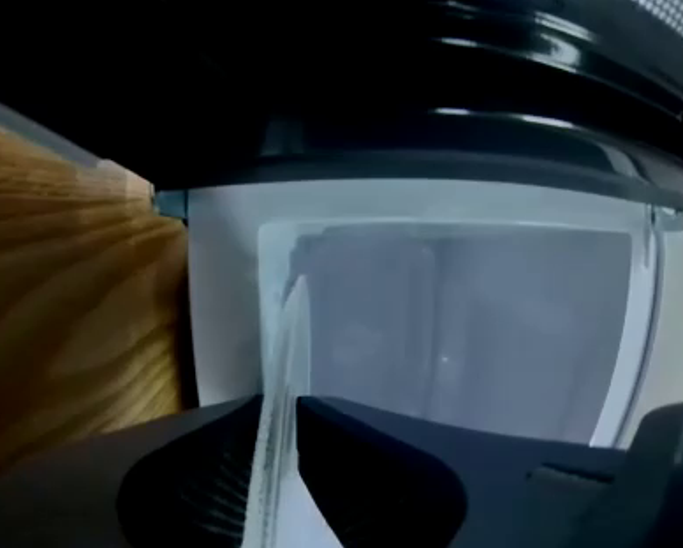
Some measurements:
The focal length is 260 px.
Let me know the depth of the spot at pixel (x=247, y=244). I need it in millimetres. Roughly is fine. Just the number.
96
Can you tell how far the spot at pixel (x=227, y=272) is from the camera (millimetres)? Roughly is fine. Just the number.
96
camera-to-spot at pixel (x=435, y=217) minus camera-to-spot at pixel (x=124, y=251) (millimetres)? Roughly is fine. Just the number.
35
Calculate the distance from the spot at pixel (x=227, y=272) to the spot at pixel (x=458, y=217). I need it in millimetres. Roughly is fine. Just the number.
93
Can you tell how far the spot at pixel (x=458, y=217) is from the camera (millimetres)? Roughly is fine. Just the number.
102
